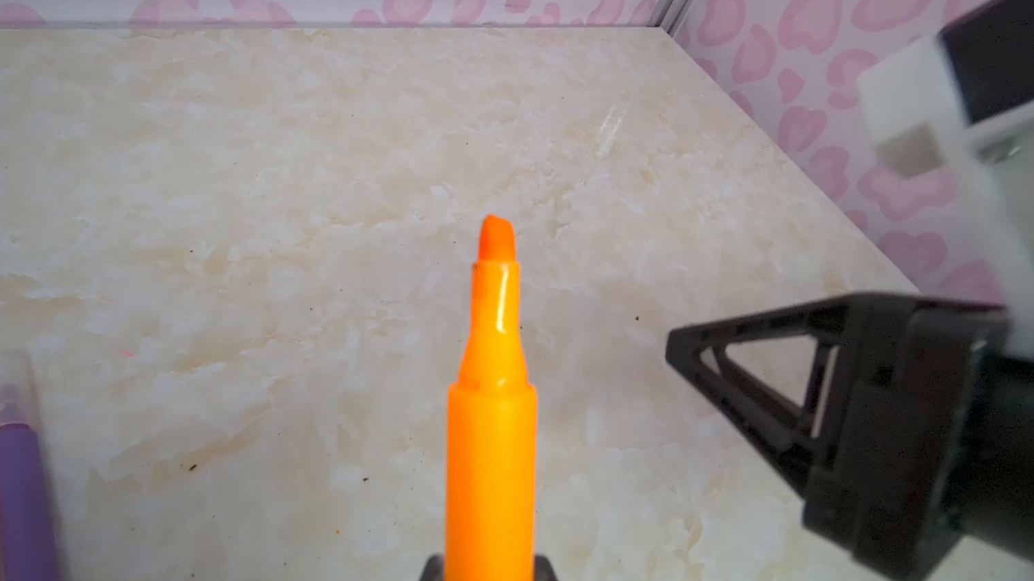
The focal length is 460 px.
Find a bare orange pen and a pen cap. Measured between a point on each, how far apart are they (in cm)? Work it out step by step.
Bare orange pen: pixel (504, 547), depth ≈ 6.9 cm
Pen cap: pixel (6, 370), depth ≈ 22.7 cm
Gap across the image ≈ 23.9 cm
Depth gap = 22.7 - 6.9 = 15.8 cm
Total distance = √(gap across the image² + depth gap²) = √(23.9² + 15.8²) = 28.7 cm
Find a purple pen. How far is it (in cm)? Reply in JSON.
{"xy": [20, 484], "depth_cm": 19.7}
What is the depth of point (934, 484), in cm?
11.2
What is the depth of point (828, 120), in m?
0.570
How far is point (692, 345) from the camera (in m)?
0.199
